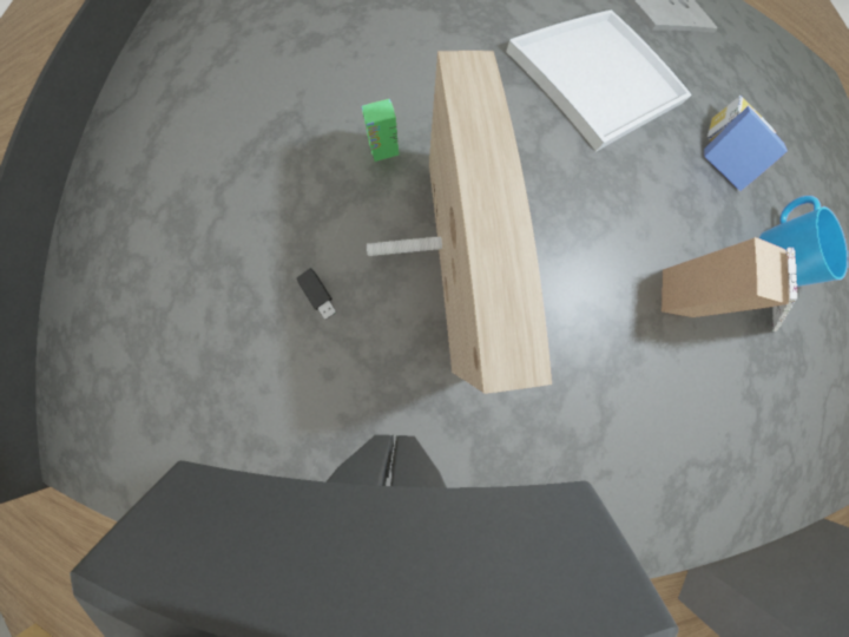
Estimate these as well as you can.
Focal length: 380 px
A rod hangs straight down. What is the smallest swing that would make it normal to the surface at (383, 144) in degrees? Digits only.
90

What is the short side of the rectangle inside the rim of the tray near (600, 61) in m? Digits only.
0.15

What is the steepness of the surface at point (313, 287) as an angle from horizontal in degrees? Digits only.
1

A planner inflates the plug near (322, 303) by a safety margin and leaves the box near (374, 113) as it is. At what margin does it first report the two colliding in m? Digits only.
0.12

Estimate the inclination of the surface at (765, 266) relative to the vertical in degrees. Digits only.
90

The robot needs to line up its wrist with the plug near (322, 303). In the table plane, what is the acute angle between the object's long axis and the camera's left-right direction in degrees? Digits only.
56

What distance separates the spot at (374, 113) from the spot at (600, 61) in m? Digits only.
0.31

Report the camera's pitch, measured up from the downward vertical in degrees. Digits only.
5

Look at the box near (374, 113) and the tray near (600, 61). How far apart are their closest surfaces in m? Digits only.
0.18

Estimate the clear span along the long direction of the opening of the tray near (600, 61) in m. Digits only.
0.18

